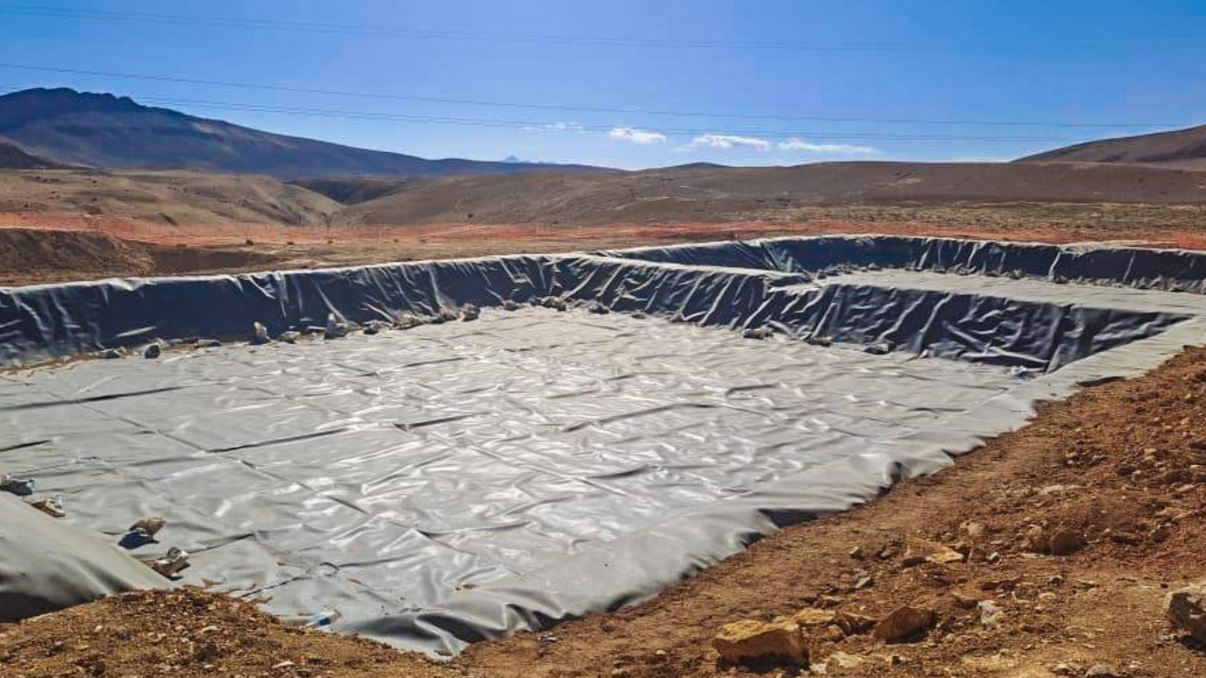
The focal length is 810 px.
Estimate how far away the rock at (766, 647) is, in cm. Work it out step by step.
Edge pixels: (712, 646), (808, 646)
True size ≈ 37.9 cm
Size in pixels = 808 − 712 = 96 px
Depth = focal length × true size ÷ size in pixels = 810 × 37.9 ÷ 96 = 319.8 cm
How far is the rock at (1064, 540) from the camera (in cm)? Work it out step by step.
Edge pixels: (1047, 542), (1085, 542)
True size ≈ 19.0 cm
Size in pixels = 1085 − 1047 = 38 px
Depth = focal length × true size ÷ size in pixels = 810 × 19.0 ÷ 38 = 405.0 cm
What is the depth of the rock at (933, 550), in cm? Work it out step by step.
Edge pixels: (902, 557), (964, 555)
True size ≈ 32.7 cm
Size in pixels = √((964 − 902)² + (557 − 555)²) = 62 px
Depth = focal length × true size ÷ size in pixels = 810 × 32.7 ÷ 62 = 427.2 cm
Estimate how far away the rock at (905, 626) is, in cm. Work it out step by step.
Edge pixels: (875, 626), (936, 620)
True size ≈ 25.1 cm
Size in pixels = √((936 − 875)² + (626 − 620)²) = 61 px
Depth = focal length × true size ÷ size in pixels = 810 × 25.1 ÷ 61 = 333.3 cm
